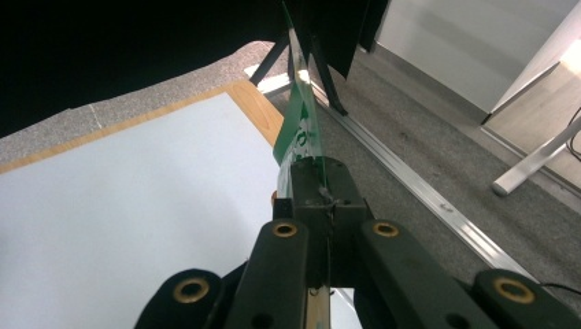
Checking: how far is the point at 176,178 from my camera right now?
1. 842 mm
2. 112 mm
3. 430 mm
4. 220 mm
3
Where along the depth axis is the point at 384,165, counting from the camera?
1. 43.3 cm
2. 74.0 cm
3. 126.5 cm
3
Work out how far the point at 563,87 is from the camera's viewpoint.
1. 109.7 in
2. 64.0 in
2
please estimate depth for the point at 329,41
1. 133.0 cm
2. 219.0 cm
1
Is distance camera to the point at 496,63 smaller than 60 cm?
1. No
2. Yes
1
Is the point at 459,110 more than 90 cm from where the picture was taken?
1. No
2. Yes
2
